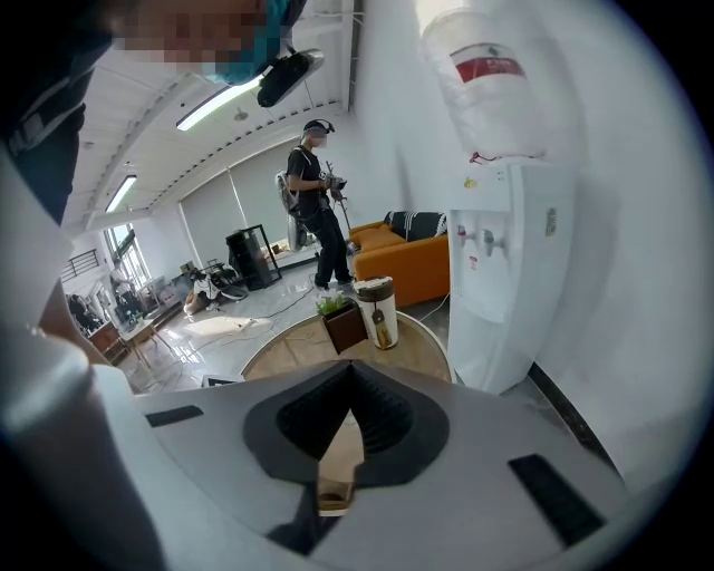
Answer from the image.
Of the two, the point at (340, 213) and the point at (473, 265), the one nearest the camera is the point at (473, 265).
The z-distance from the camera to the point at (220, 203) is 3.01 meters.
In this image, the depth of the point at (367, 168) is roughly 2.71 meters.
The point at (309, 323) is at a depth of 0.65 meters.
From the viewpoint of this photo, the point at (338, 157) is 2.67 meters away.
